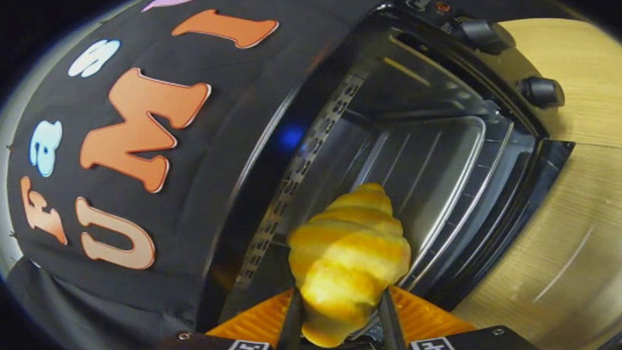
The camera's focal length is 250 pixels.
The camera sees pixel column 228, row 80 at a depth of 456 millimeters.
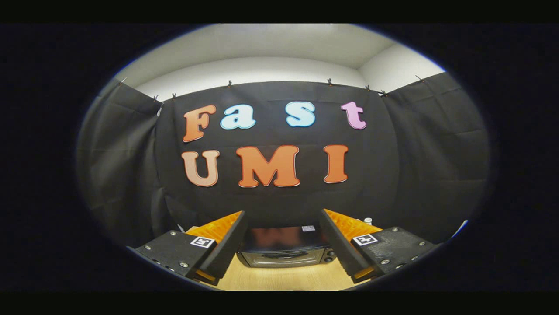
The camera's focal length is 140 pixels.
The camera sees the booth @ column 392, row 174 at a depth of 849 millimeters.
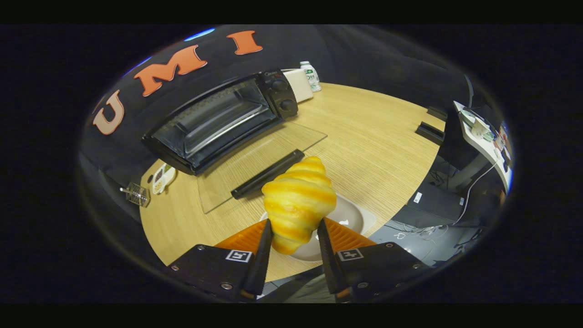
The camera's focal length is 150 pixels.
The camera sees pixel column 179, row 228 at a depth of 258 millimeters.
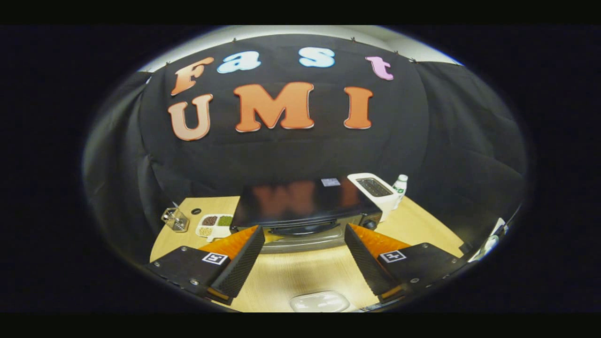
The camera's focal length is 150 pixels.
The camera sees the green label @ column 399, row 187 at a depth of 536 millimeters.
